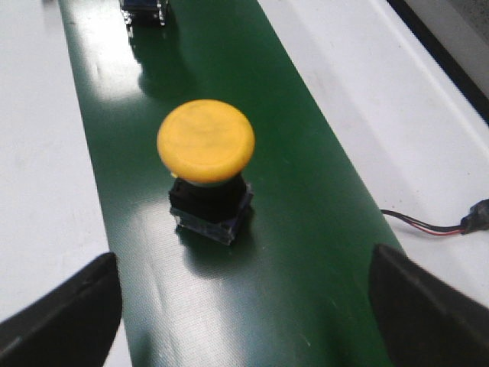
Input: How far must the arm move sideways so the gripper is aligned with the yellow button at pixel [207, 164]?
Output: Close to 1.6 centimeters to the left.
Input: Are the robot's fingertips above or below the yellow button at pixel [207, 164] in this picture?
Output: The robot's fingertips appear below the yellow button at pixel [207, 164] in the picture.
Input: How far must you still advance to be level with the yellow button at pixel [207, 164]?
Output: It's 3.0 centimeters.
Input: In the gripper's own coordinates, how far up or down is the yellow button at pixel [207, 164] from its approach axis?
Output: Move 2.7 centimeters up.
